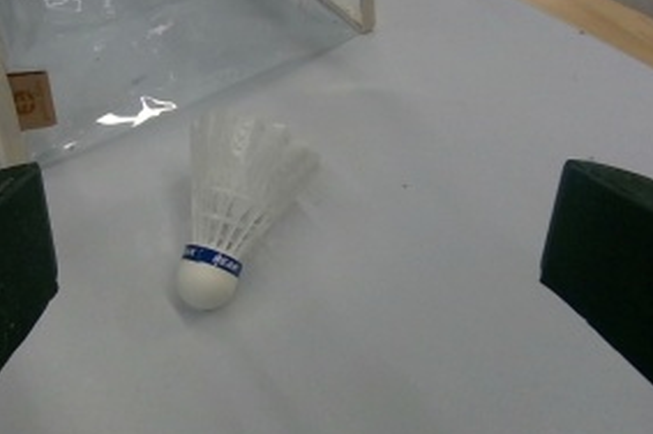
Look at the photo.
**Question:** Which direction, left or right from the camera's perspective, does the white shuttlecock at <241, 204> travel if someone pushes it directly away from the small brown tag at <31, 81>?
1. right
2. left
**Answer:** 1

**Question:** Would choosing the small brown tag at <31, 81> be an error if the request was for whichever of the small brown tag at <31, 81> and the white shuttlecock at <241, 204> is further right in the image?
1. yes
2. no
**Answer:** 1

